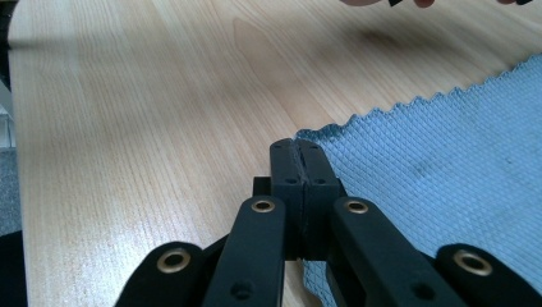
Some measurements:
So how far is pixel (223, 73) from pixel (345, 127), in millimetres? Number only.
79
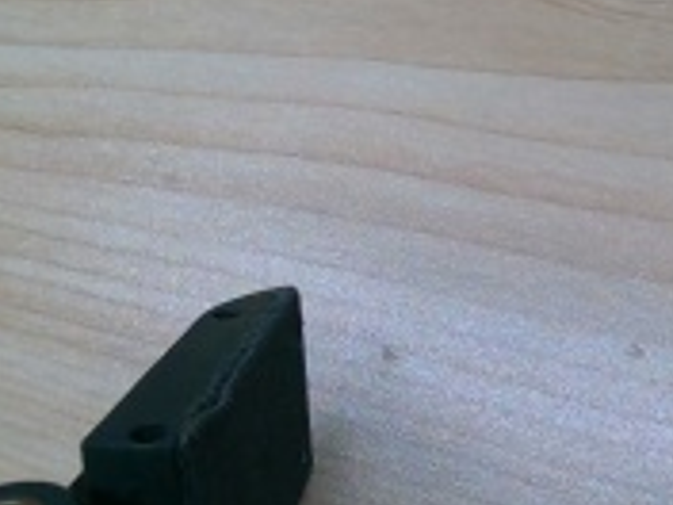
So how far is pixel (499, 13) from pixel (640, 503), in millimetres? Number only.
88
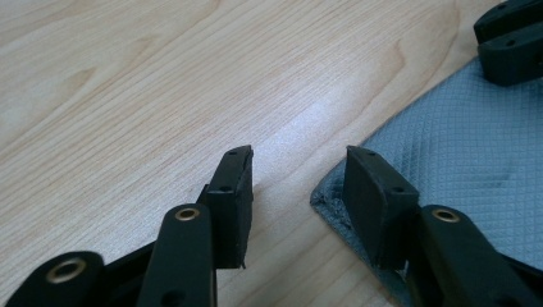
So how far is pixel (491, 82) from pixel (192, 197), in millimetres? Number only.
147
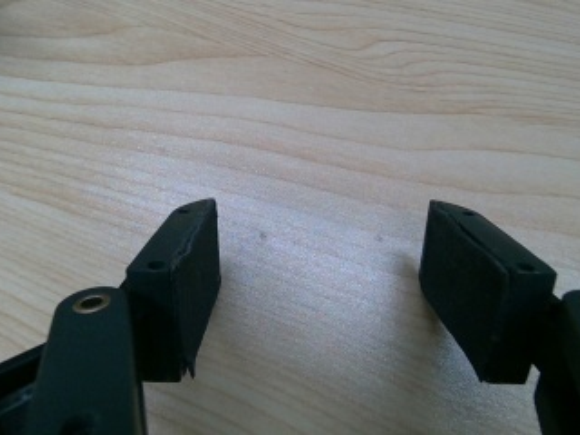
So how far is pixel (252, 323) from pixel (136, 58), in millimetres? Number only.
112
